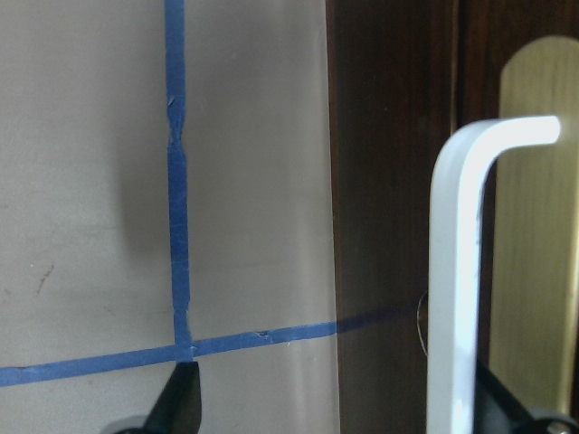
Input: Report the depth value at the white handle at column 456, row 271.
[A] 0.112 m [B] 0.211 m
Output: A
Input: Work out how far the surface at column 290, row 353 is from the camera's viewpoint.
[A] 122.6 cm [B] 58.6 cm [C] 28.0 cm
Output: C
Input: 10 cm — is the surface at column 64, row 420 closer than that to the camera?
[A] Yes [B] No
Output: B
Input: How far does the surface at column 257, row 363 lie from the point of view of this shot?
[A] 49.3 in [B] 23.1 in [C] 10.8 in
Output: C
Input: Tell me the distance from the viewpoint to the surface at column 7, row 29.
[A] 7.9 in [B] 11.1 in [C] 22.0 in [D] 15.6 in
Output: A
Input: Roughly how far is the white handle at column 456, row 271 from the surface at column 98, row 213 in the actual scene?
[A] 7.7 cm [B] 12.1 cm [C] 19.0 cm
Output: C
